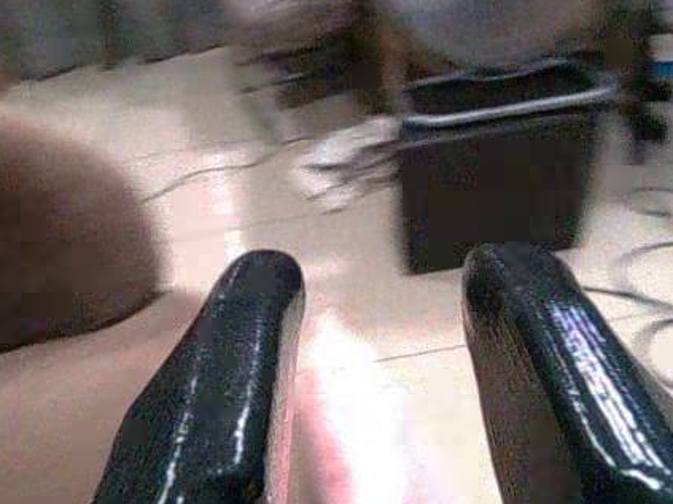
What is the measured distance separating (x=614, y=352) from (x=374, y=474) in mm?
588

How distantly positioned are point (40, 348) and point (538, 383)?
0.839 metres

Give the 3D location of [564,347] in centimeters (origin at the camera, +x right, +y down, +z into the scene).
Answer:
(2.4, 1.0, 6.8)

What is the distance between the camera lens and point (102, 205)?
0.768 metres

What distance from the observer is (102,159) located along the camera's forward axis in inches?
30.68

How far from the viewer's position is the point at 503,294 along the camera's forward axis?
3.15 inches

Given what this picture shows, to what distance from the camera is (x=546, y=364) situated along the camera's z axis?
0.225ft

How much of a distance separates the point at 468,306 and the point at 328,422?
617 millimetres

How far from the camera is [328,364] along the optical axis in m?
0.733

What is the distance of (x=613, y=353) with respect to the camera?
0.066 m

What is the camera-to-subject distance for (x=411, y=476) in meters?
0.626

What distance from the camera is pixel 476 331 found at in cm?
9.2

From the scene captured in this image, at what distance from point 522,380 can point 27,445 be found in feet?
2.305

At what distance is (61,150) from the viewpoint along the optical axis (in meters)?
0.758

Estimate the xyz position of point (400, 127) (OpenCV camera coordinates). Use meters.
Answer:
(0.123, -0.241, 1.251)

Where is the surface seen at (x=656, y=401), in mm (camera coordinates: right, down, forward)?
(30, 14, 62)
